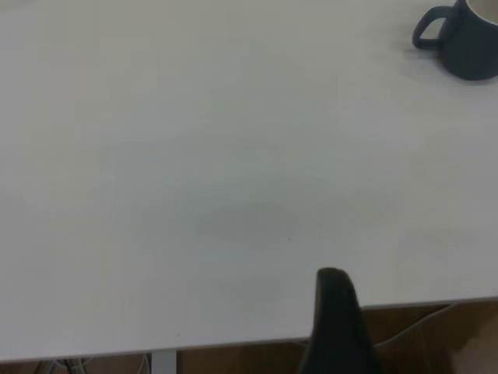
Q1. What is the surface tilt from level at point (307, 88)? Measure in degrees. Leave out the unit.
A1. 0

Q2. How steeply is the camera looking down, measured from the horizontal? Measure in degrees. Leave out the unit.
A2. 64

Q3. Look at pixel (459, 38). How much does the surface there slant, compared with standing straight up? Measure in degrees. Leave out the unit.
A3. 3

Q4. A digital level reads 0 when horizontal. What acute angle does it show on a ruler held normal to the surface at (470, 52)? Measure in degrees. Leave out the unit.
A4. 4

